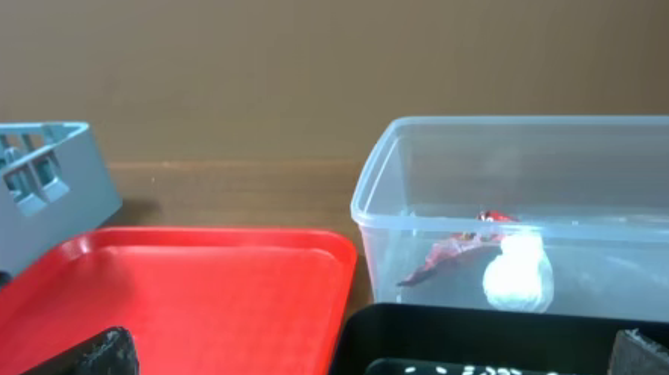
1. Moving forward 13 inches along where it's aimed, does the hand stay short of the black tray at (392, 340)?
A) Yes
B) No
B
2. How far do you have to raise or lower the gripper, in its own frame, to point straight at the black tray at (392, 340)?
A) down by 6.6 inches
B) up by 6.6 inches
A
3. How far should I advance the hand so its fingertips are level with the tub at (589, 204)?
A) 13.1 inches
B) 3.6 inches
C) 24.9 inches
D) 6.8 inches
A
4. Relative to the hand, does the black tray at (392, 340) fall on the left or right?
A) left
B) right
B
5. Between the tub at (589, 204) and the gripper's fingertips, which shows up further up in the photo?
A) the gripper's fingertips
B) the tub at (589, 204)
B
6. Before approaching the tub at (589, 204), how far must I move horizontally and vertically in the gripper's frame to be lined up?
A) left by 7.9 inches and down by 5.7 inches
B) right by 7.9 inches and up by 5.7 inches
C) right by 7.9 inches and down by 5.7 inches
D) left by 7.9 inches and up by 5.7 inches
C
